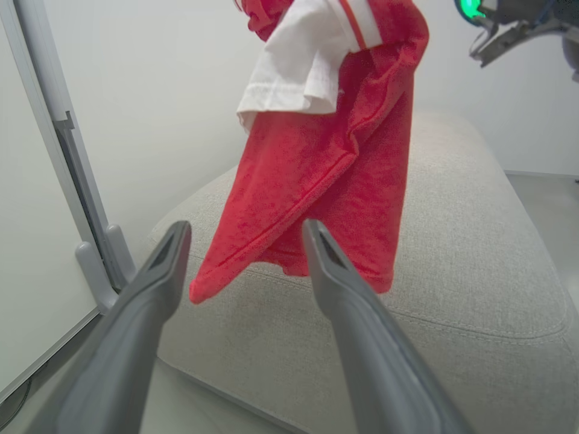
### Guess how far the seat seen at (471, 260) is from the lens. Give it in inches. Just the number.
13.1

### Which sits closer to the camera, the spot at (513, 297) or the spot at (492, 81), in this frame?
spot at (513, 297)

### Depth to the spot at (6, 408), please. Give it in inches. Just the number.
19.5

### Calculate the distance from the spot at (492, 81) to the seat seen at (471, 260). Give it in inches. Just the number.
40.6

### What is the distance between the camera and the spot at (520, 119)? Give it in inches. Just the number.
43.5

